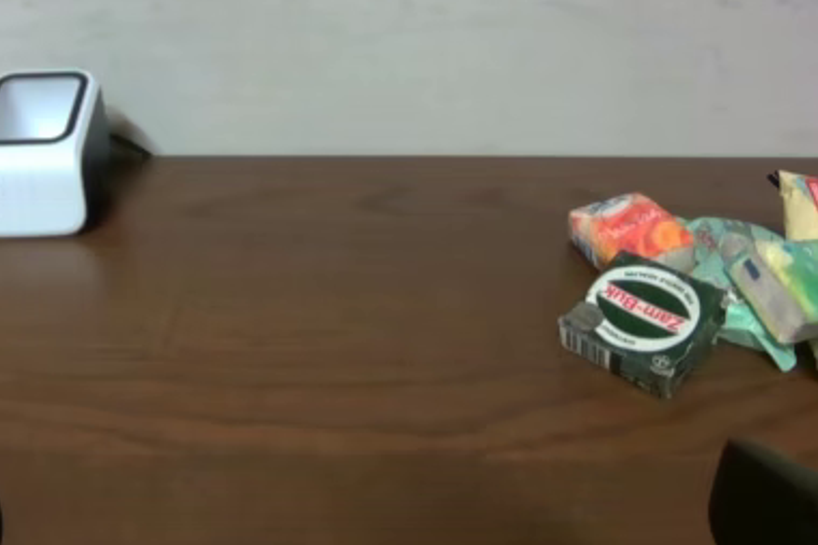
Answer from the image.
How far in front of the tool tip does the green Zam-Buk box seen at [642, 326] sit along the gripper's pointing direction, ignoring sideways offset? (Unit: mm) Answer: 241 mm
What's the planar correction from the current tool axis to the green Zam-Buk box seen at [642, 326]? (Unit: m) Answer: Right: 0.152 m, down: 0.107 m
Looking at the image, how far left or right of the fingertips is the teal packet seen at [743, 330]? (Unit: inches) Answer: Right: 8.6 in
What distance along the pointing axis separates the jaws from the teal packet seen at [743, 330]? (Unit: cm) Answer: 26.1 cm
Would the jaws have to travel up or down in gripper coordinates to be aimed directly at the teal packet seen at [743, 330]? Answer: Down
